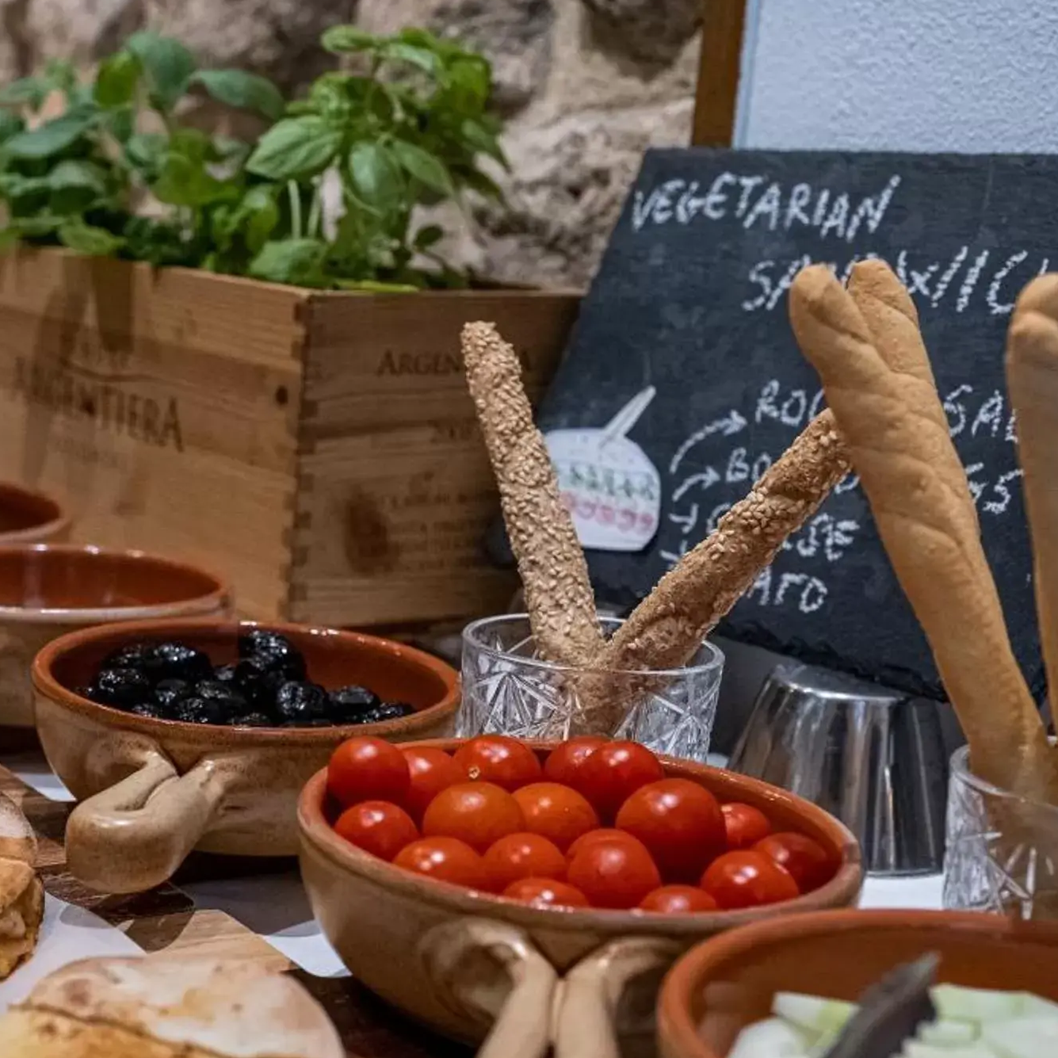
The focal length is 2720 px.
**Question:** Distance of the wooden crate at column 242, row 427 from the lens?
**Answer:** 125.4 cm from the camera.

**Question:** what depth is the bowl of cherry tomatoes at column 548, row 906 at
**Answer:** 79.5 cm, roughly.

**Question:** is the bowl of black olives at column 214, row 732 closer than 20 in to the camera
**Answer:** no

